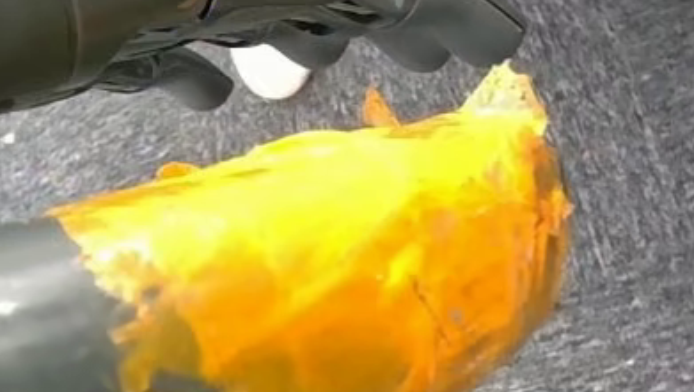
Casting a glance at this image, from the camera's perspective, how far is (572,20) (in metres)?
0.692

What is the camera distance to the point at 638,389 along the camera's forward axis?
22.08 inches

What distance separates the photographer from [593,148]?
0.643 metres

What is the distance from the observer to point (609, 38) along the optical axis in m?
0.668

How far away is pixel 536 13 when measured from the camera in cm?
71.3

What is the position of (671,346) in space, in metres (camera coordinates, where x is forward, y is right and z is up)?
(0.560, 0.236, -0.111)

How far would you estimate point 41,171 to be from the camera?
986 mm

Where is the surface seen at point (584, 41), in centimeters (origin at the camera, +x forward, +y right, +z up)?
(68.0, 20.5, 13.3)

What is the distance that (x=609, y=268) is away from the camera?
0.602 m

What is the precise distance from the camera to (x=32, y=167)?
0.996m

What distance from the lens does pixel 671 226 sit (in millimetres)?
590
